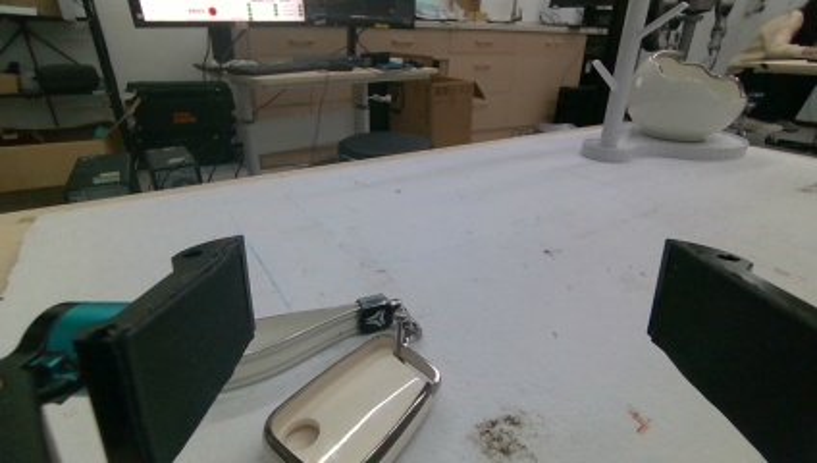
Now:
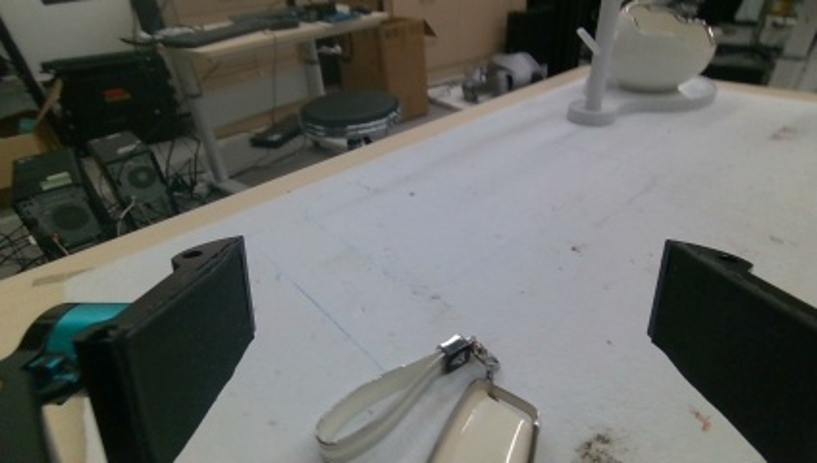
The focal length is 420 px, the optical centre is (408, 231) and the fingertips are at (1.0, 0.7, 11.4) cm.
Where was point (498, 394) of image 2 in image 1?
[404, 355]
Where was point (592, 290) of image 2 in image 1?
[553, 287]
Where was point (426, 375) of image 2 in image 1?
[333, 325]
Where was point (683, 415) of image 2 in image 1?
[618, 413]
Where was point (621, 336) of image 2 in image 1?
[571, 331]
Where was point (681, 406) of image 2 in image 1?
[619, 404]
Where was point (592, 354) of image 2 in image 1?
[531, 341]
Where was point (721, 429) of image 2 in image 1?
[660, 434]
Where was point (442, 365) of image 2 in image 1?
[355, 321]
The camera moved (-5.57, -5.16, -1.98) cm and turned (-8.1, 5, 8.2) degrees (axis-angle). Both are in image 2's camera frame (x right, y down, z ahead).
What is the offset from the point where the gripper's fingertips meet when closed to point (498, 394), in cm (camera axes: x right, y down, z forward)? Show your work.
In image 1: (404, 355)
Lens distortion: small
With the camera's turn undone = (404, 355) rotated by (8.1, -5, -8.2) degrees = (381, 295)
Disparity in x = 381 - 498 = -117 px
Pixels from centre = 381 - 408 = -27 px
Depth = (focal length * move right - pixels from centre * move ahead) / disparity = (420 * (-5.57) - (-27) * (-1.98)) / (-117) = (-2339.4 - 53.46) / (-117) = -2392.86 / (-117) = 20.5 cm
Right of the camera = (x - centre x) * depth / focal length = (498 - 408) * 20.5 / 420 = 4.4 cm
Down from the camera = (y - centre y) * depth / focal length = (394 - 231) * 20.5 / 420 = 8.0 cm
Offset = (right, down, depth) - fingertips = (4.4, 8.0, 20.5) - (1.0, 0.7, 11.4) = (3.4, 7.3, 9.1) cm
If I closed now, would that point be between the fingertips? no
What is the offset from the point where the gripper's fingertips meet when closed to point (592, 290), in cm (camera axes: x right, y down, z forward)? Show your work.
In image 1: (553, 287)
Lens distortion: small
With the camera's turn undone = (553, 287) rotated by (8.1, -5, -8.2) degrees = (515, 209)
Disparity in y = 209 - 290 = -81 px
Pixels from centre = 209 - 231 = -22 px
Depth = (focal length * move down - pixels from centre * move ahead) / disparity = (420 * (-5.16) - (-22) * (-1.98)) / (-81) = (-2167.2 - 43.56) / (-81) = -2210.76 / (-81) = 27.3 cm
Right of the camera = (x - centre x) * depth / focal length = (592 - 408) * 27.3 / 420 = 12.0 cm
Down from the camera = (y - centre y) * depth / focal length = (290 - 231) * 27.3 / 420 = 3.8 cm
Offset = (right, down, depth) - fingertips = (12.0, 3.8, 27.3) - (1.0, 0.7, 11.4) = (11.0, 3.1, 15.9) cm
If I closed now, would that point be between the fingertips? no
